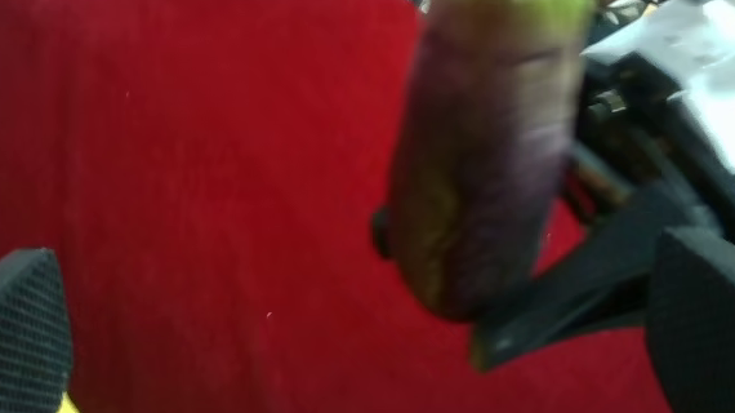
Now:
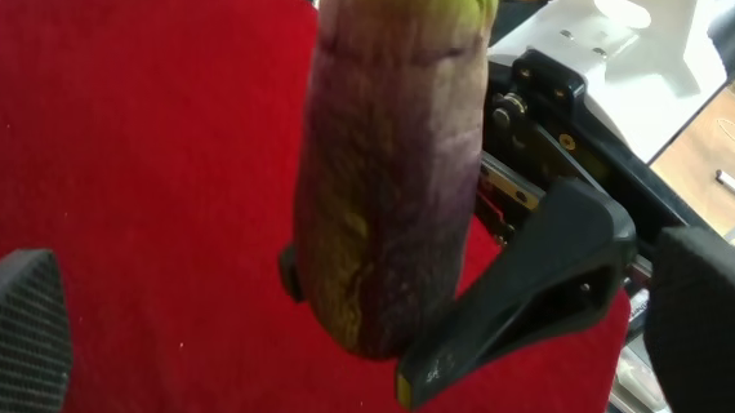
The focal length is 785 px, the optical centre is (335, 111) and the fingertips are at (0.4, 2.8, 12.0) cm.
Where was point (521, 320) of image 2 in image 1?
[599, 306]
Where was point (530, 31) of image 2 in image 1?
[637, 33]
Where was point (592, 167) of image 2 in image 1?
[686, 170]
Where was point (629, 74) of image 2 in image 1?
[734, 84]
